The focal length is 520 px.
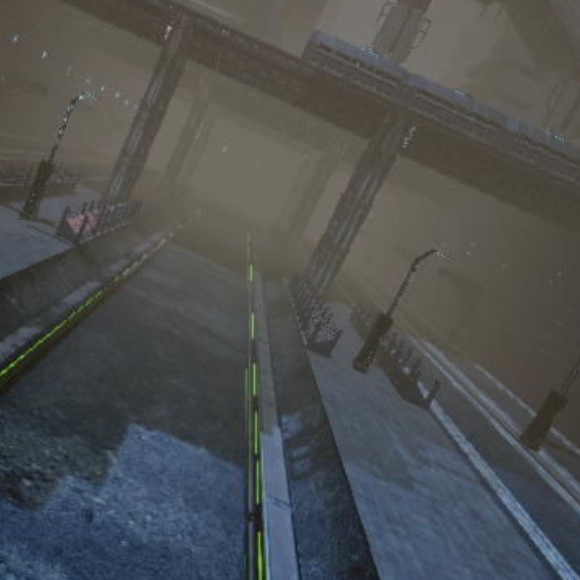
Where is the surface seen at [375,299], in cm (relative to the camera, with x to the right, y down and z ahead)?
(700, 67, 4649)

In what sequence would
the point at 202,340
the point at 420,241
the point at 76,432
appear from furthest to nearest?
the point at 420,241, the point at 202,340, the point at 76,432

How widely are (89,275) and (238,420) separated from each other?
358 inches

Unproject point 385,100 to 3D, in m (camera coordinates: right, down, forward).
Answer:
(5.09, -10.54, 29.12)

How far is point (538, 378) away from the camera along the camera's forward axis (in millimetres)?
32357

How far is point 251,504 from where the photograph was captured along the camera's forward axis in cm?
1135

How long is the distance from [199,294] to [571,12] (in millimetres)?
36897

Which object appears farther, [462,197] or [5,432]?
[462,197]

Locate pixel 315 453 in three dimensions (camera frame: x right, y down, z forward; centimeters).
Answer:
(56, 427, 1434)

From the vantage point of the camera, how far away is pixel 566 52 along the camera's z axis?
140ft

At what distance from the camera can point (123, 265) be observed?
21.2 metres

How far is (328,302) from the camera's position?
3389 centimetres

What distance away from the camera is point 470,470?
1733 cm

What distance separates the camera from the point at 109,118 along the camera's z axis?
207ft

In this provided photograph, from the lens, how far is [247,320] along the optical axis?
2478 cm

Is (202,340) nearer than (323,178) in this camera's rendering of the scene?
Yes

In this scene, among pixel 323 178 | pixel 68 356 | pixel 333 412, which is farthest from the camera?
pixel 323 178

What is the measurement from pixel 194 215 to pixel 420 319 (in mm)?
23463

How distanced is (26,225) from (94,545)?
1417cm

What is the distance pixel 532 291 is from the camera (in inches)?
1417

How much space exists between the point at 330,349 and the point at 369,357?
1.59m

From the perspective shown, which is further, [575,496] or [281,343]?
[281,343]

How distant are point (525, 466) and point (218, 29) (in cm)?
2511
